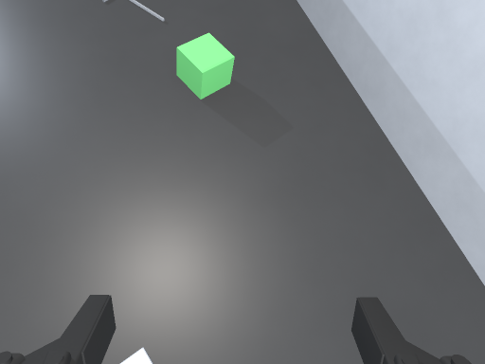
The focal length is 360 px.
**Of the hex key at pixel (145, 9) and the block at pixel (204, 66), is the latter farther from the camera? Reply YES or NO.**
NO

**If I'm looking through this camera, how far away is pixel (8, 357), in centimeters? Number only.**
10.6

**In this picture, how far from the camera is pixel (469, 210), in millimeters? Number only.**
652

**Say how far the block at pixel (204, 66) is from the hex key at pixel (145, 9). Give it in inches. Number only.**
4.3

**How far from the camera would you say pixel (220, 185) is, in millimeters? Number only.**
251

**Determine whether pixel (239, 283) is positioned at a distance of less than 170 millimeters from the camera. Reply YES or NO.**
NO

